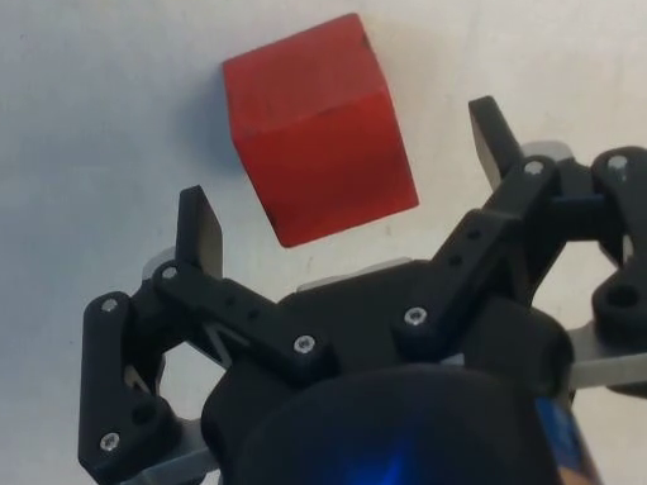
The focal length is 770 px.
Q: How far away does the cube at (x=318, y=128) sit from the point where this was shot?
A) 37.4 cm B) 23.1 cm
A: B
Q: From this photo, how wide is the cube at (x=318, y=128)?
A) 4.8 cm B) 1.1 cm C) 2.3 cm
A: A
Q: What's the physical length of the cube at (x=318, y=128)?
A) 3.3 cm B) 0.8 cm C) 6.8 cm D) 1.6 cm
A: C
